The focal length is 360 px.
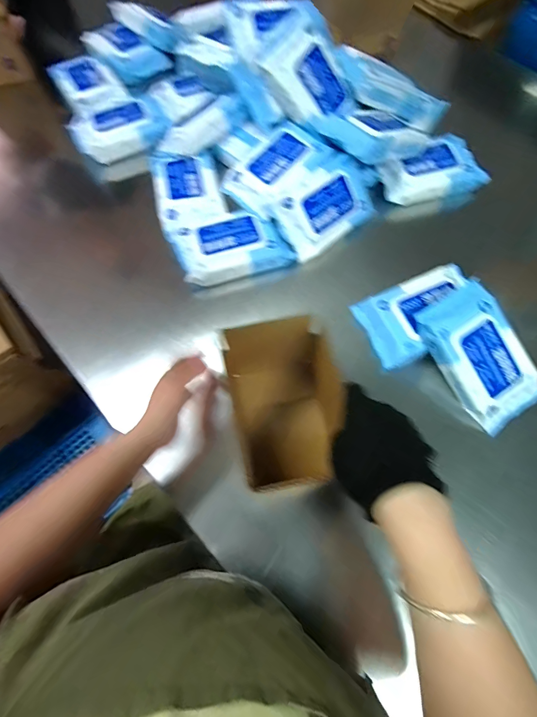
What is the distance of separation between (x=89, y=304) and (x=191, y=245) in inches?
46.08

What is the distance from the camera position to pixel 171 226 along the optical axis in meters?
0.59

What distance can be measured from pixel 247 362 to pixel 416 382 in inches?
10.27

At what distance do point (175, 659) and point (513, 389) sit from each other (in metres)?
0.48

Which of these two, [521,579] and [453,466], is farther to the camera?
[453,466]

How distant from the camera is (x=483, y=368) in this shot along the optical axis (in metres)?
0.46

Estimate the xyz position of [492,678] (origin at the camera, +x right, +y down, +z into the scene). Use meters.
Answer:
(0.142, 0.203, 0.227)

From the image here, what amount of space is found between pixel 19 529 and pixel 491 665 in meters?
0.37

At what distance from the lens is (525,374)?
1.575 feet

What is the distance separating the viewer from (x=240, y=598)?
0.29 meters

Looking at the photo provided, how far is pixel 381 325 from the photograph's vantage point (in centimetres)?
51.4

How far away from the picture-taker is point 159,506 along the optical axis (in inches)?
19.80

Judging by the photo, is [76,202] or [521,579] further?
[76,202]

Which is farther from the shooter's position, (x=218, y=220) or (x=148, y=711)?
(x=218, y=220)

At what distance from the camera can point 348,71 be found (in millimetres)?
559

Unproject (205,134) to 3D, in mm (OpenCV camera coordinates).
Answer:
(-110, -392, 626)

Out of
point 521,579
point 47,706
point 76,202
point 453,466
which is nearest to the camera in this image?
point 47,706

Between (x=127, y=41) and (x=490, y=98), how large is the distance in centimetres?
220.4

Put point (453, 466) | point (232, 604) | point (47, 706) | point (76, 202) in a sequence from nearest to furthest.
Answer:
1. point (47, 706)
2. point (232, 604)
3. point (453, 466)
4. point (76, 202)

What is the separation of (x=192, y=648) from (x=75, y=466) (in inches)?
7.74

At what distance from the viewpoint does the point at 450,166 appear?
60.7 centimetres

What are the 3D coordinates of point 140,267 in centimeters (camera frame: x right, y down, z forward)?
(-52.0, -36.9, 144.9)

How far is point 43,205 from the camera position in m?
1.14
